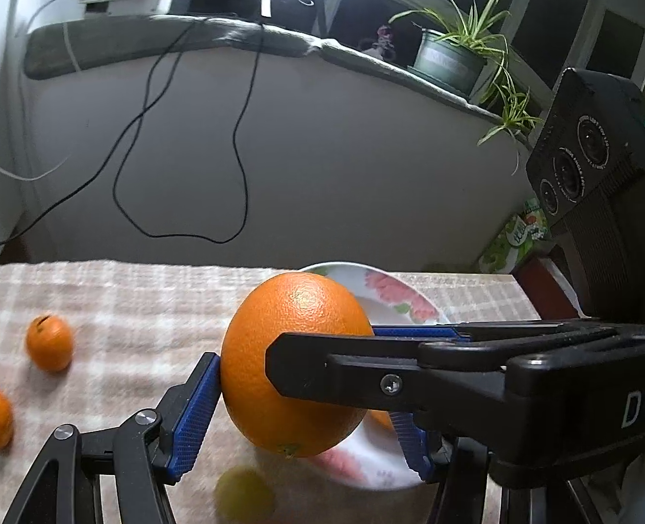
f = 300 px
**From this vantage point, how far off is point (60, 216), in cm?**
about 38.2 centimetres

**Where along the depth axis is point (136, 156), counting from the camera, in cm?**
about 38.0 centimetres

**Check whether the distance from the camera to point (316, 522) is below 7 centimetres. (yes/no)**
no

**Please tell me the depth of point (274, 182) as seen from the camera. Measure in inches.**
about 19.8 inches

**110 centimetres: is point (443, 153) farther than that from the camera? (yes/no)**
no

